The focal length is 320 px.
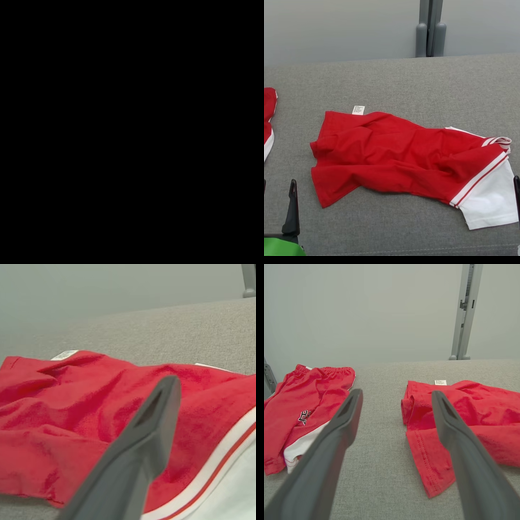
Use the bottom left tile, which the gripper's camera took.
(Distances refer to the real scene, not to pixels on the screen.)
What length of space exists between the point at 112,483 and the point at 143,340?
39.1 cm

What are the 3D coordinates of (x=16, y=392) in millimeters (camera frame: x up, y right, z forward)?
(1, -111, 383)

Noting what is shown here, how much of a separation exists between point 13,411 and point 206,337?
0.223 m

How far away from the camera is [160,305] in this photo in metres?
0.949

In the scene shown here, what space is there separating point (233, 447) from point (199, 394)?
0.048 meters

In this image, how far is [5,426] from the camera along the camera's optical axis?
0.344 meters

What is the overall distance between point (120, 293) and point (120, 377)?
26.73 inches

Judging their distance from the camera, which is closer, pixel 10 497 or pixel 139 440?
pixel 139 440

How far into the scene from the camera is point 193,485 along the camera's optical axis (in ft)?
0.794

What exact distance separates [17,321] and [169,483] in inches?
40.88

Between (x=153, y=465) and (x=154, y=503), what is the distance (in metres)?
0.170

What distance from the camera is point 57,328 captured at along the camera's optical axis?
0.610 m

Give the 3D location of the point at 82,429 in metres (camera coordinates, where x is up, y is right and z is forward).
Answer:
(-0.035, -0.039, 0.330)

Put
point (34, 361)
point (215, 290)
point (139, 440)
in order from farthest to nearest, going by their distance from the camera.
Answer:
point (215, 290), point (34, 361), point (139, 440)

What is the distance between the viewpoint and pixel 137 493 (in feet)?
0.259

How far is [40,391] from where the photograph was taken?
1.318ft

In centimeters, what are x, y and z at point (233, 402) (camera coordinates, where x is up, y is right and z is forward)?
(-0.9, 7.5, 22.4)

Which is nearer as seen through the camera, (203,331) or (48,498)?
(48,498)

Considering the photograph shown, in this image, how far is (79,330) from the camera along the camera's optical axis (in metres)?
0.564

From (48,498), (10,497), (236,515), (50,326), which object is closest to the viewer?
(236,515)

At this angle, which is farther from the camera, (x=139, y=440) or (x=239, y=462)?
(x=239, y=462)

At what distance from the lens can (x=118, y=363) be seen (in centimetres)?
40.3

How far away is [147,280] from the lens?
3.003 ft
